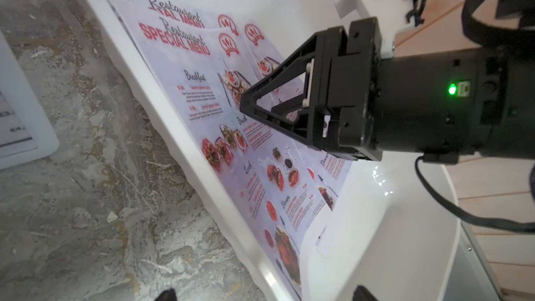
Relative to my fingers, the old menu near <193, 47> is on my left.
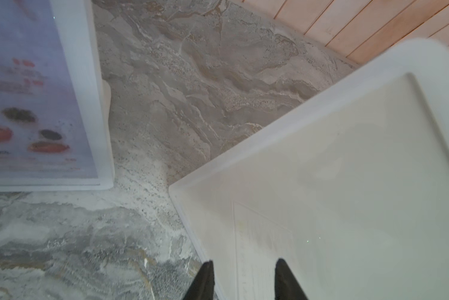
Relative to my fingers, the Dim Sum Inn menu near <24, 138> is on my left.
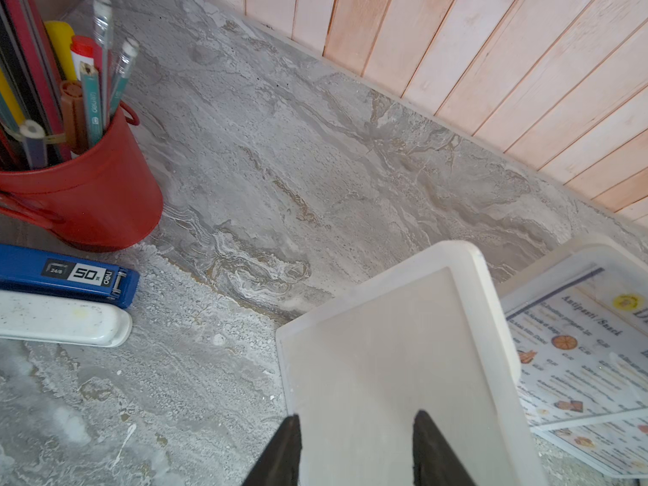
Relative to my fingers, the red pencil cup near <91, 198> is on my left.
